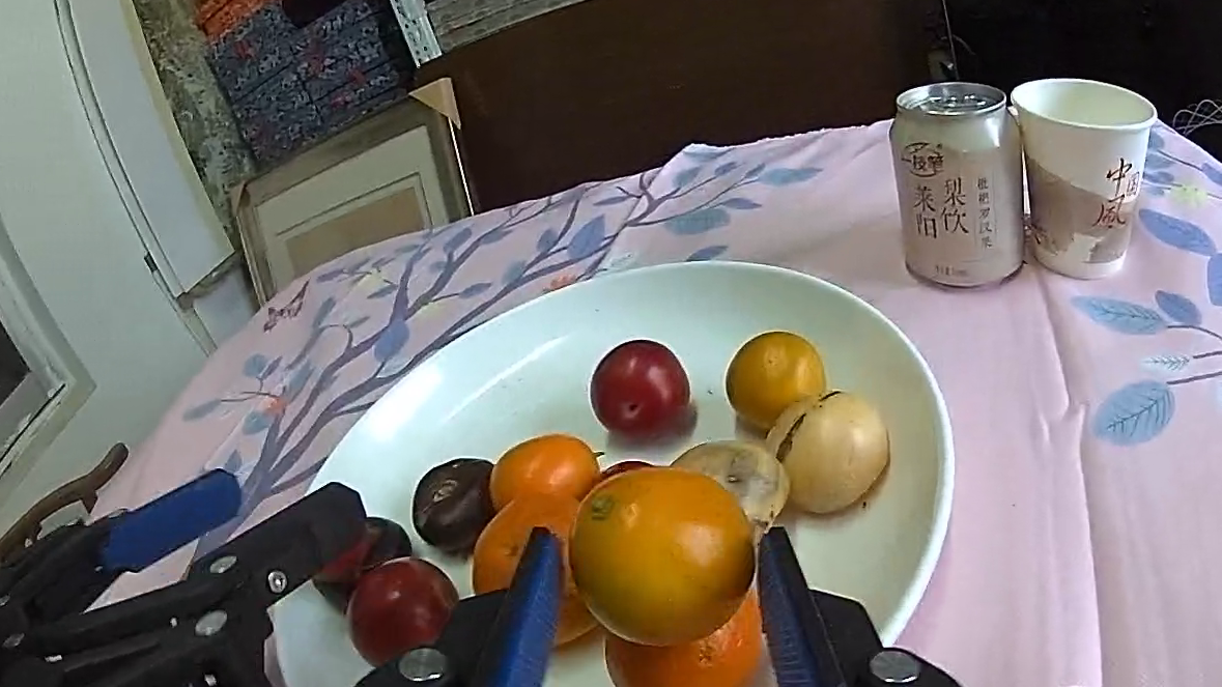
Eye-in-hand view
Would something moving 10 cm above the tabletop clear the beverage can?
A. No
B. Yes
B

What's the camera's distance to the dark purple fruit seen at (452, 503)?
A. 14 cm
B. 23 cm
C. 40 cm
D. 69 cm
B

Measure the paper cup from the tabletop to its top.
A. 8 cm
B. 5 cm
A

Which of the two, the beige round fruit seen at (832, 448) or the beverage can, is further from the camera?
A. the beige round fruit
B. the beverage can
B

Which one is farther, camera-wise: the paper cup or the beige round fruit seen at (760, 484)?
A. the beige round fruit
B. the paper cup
B

